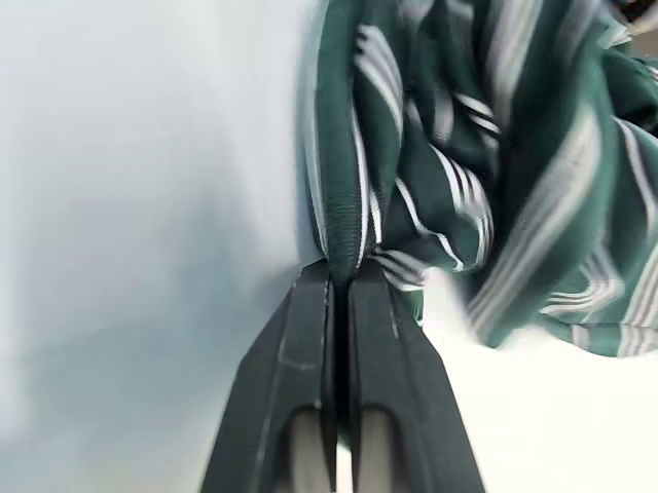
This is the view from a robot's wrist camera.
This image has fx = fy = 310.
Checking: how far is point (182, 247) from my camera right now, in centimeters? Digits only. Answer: 8.5
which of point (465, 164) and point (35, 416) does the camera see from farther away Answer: point (465, 164)
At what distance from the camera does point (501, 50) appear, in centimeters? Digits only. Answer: 9.7
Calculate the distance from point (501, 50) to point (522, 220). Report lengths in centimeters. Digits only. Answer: 5.3
